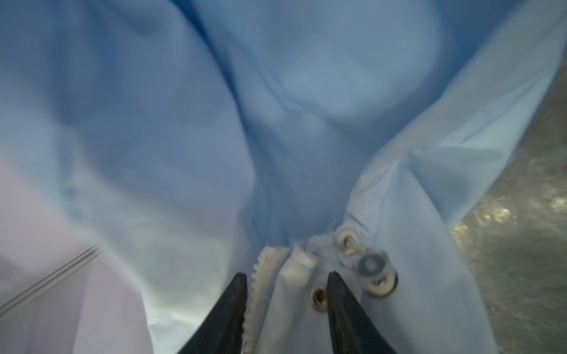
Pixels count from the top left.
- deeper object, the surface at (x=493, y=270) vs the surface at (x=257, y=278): The surface at (x=493, y=270)
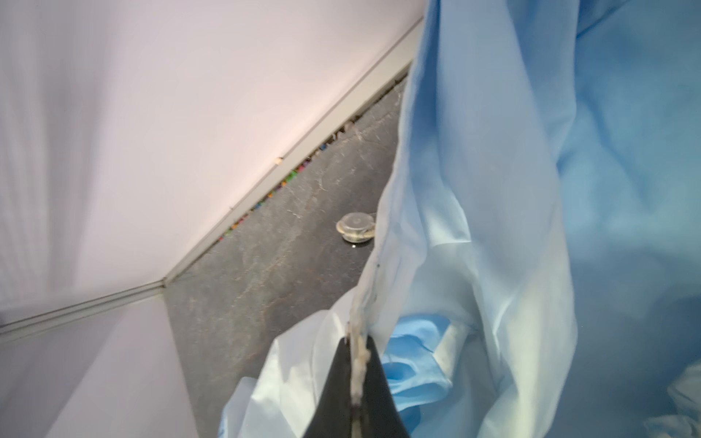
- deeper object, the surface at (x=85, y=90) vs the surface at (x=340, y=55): The surface at (x=340, y=55)
